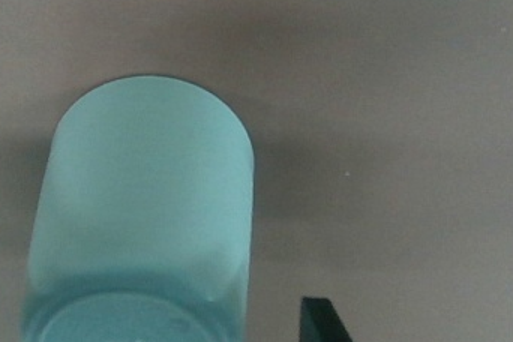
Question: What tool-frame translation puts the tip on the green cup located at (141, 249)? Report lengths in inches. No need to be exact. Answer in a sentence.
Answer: 0 inches to the right, 1 inch up and 1 inch back to get there.

